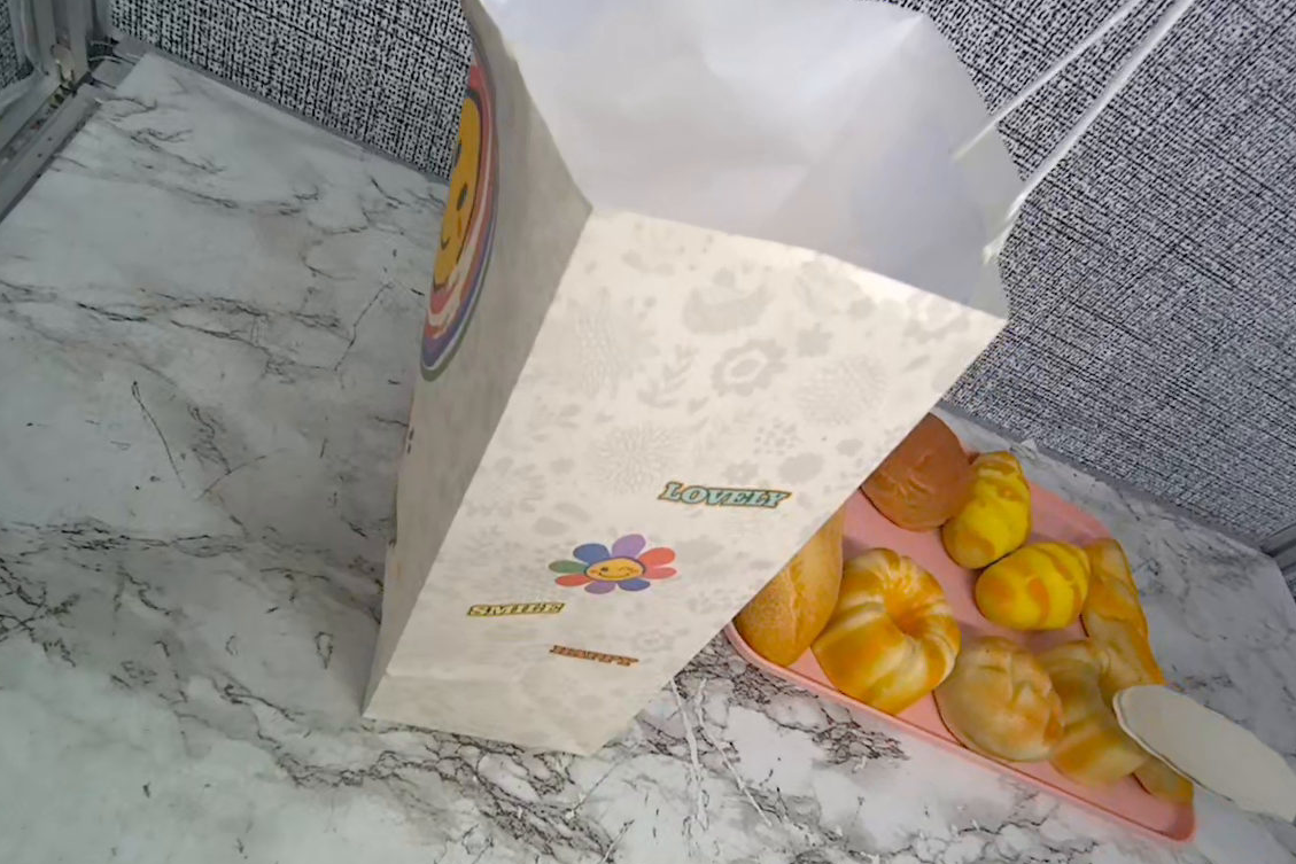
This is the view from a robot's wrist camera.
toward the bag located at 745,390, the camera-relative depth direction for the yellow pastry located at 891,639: closer
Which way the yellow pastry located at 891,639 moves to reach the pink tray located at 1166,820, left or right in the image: right.
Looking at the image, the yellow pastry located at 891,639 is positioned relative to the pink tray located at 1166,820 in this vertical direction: up.
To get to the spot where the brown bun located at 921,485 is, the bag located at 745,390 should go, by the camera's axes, 18.8 centimetres to the right, 1.0 centimetres down and 36.0 centimetres forward.
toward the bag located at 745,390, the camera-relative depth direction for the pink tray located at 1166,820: closer
